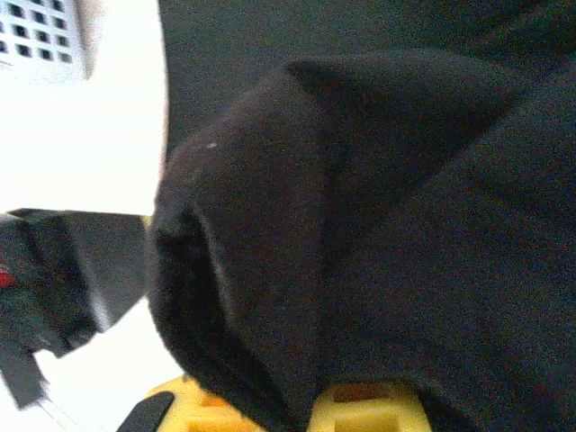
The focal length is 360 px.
distance from camera to the spot at pixel [438, 91]: 4.8 in
lens-to-spot at pixel [45, 257] distance: 5.8 in
spatial distance the spot at pixel [379, 36] to the spot at pixel [438, 91]: 1.7 in
depth at the spot at pixel [148, 167]: 9.7 in
camera range to the spot at pixel [86, 15]: 9.6 in
